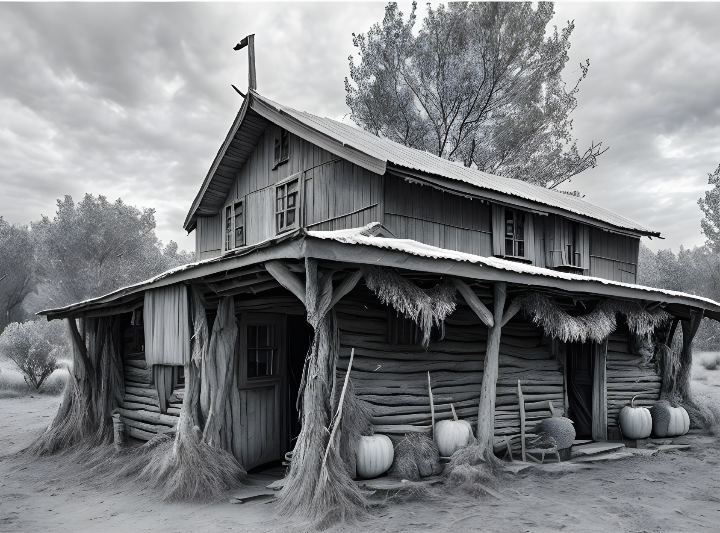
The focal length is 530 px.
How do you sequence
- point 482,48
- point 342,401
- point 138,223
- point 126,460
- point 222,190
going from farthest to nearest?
point 138,223, point 482,48, point 222,190, point 126,460, point 342,401

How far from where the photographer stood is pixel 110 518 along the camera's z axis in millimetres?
6043

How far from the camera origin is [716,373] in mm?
21156

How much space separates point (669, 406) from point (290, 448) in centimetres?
733

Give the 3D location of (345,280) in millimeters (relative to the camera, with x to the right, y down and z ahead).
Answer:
(-172, 160, 6207)

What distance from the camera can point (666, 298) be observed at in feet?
32.0

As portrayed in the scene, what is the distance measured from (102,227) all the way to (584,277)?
26030 millimetres

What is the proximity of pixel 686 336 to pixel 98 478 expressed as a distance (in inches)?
454

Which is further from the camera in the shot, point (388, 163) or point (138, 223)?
point (138, 223)

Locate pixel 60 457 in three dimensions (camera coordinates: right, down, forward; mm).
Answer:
(-5155, 3277, 9141)

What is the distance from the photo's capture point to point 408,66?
23391 millimetres

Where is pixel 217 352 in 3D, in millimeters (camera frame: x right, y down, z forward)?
(-2004, 1214, 7477)

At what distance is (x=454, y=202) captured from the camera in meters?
11.6

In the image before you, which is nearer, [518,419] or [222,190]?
[518,419]

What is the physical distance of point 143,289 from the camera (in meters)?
8.08

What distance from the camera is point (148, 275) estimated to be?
29.5 meters

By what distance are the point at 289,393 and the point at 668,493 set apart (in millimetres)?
5569

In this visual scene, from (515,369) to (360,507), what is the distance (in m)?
4.03

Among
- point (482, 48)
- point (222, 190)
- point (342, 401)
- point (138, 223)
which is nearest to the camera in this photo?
point (342, 401)

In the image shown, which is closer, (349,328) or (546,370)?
(349,328)

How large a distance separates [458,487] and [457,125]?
64.7 ft

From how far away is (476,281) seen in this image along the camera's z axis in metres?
7.75

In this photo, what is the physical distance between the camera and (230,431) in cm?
751
